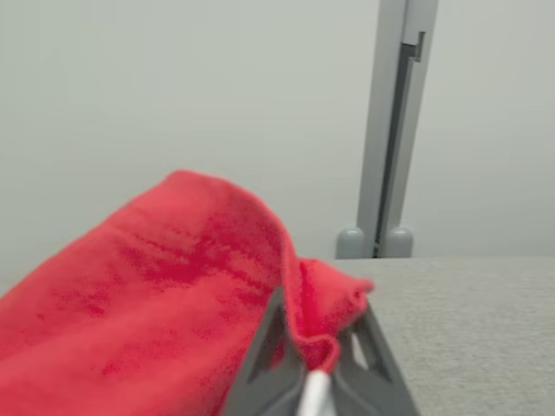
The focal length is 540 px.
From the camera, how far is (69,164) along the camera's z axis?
69.9 cm

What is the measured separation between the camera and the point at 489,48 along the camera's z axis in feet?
2.116

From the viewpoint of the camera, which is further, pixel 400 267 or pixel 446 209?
pixel 446 209

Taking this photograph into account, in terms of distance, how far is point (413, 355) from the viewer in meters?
0.314

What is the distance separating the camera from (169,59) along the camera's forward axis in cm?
64.7

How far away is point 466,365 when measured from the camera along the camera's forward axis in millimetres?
305

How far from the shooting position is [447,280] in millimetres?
400

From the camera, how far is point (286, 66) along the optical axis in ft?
2.136

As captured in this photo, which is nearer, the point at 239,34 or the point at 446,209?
the point at 239,34

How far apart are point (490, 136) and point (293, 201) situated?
274 mm

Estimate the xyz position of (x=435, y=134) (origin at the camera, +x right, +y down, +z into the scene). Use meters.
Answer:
(0.205, -0.095, 0.692)

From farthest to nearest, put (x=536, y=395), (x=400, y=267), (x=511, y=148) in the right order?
(x=511, y=148)
(x=400, y=267)
(x=536, y=395)

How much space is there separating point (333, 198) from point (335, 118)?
10.9 cm

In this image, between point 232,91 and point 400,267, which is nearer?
point 400,267

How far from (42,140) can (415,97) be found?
45.8 centimetres

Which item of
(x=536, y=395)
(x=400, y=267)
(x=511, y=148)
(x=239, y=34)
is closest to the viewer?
(x=536, y=395)

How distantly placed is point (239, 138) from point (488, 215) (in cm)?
36.5

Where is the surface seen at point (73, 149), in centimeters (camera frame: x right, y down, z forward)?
(-24.7, -6.9, 69.0)

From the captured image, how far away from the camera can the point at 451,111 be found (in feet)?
2.227

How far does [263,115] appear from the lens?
0.676m

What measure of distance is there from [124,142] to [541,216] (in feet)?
1.890

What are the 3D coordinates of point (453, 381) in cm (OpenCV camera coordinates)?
(10.1, 10.0, 29.1)

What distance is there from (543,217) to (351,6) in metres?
0.403
